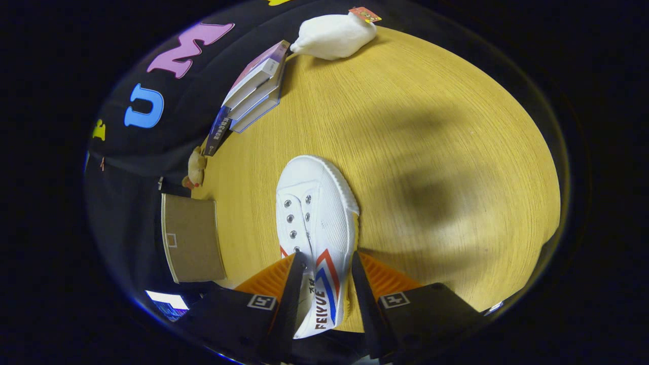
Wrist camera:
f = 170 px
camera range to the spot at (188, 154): 83 cm
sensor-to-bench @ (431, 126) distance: 14 cm
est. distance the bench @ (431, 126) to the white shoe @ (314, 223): 16 cm
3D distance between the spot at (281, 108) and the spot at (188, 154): 104 cm
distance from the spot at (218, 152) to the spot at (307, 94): 43 cm
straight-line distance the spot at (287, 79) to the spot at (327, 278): 46 cm
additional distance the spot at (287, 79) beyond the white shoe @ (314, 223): 17 cm
